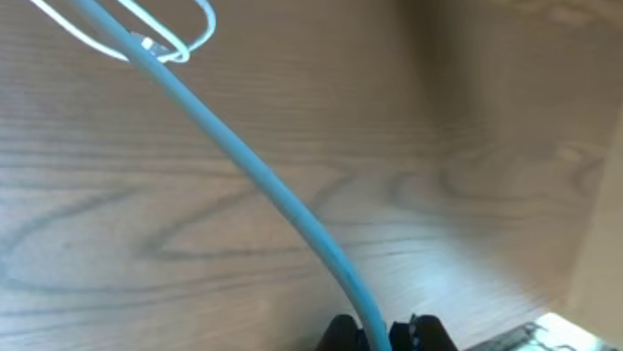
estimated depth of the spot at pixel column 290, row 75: 0.438 m.
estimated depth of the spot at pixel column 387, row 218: 0.566 m.
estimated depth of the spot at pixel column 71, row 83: 0.351 m.
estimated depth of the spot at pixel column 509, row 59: 0.601 m.
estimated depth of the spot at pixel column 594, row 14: 0.677 m.
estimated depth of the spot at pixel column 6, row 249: 0.364 m.
